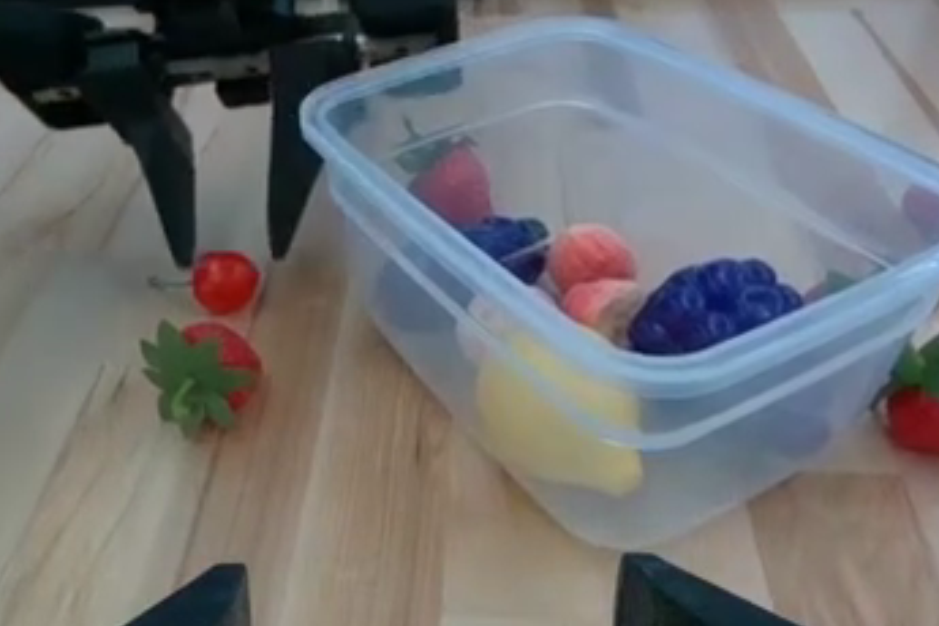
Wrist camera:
**Question:** Assuming grippers parked at each side edge of the image and the closer one picks things up, will the right gripper pick up the tupperware?
**Answer:** yes

**Question:** If someone blew on the tupperware from the side facing away from the middle of the photo, which way would it drift in the image, left or right?
**Answer:** left

